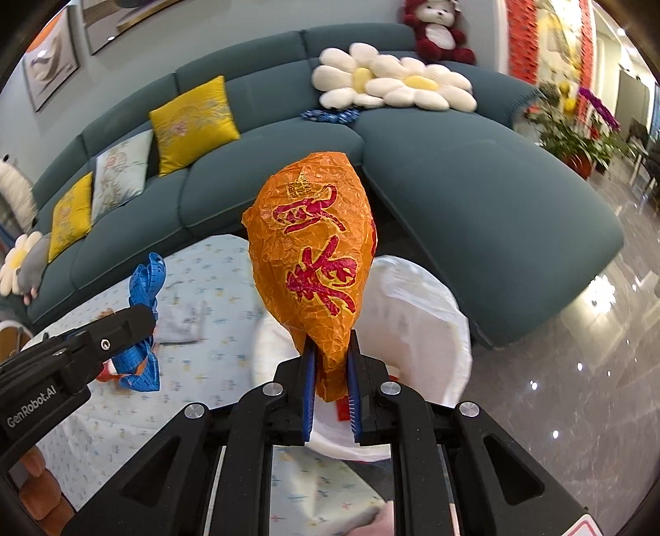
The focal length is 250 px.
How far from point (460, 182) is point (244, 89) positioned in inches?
44.27

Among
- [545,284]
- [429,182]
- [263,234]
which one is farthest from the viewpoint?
[429,182]

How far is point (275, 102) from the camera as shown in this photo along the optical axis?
103.3 cm

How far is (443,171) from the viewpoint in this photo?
57.4 centimetres

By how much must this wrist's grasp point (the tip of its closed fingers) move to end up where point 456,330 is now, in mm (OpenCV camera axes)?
(143, 24, 136)

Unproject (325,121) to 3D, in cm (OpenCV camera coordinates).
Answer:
(-2.4, -63.9, 90.6)

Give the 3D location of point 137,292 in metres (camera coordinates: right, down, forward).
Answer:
(-0.107, 0.009, 0.112)

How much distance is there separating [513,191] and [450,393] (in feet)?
1.751

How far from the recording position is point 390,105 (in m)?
0.949

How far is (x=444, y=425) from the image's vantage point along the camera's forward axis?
0.218 ft

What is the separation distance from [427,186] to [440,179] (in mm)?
42

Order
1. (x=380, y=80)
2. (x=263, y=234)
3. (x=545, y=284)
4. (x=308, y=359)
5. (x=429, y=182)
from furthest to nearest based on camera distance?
1. (x=380, y=80)
2. (x=429, y=182)
3. (x=545, y=284)
4. (x=263, y=234)
5. (x=308, y=359)

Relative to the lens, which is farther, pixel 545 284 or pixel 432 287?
pixel 545 284

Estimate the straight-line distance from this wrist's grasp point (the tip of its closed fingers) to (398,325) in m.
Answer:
0.284

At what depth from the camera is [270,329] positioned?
0.312 m

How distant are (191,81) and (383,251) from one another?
1321 mm

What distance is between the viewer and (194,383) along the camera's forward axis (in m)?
0.305

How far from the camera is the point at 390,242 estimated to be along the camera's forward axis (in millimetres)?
1003

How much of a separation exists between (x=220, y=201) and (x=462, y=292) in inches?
30.28

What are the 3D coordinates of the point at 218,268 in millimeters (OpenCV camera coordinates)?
(-207, -16, 436)

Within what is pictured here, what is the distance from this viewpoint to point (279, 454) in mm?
237

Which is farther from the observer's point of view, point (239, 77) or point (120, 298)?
point (239, 77)

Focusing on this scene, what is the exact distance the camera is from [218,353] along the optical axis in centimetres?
33.1

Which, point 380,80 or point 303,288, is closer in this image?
point 303,288

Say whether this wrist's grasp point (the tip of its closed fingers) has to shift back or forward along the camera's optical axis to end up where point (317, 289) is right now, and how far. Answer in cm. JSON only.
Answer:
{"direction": "back", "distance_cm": 2.0}

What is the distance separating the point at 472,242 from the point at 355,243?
43.4cm

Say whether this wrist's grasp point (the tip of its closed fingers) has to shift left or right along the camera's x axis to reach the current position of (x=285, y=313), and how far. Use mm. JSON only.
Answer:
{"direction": "left", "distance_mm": 23}
